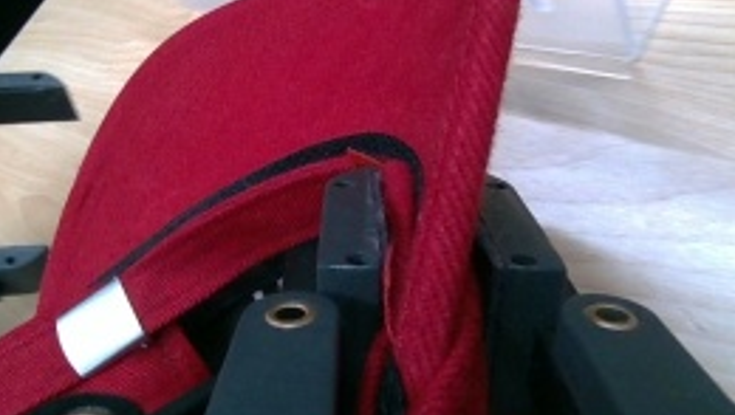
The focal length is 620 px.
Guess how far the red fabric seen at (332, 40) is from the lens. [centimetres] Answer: Around 18.4 centimeters
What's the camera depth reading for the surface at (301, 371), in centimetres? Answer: Around 6.4 centimeters
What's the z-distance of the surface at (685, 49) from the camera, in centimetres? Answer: Around 22.1 centimeters
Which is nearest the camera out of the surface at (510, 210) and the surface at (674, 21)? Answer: The surface at (510, 210)
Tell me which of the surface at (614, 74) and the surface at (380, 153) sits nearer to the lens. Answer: The surface at (380, 153)
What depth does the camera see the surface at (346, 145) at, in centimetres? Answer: Around 15.6 centimeters
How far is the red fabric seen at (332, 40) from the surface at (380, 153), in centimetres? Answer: Around 5.9 centimeters
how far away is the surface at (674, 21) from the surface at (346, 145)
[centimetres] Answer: Around 15.0 centimeters
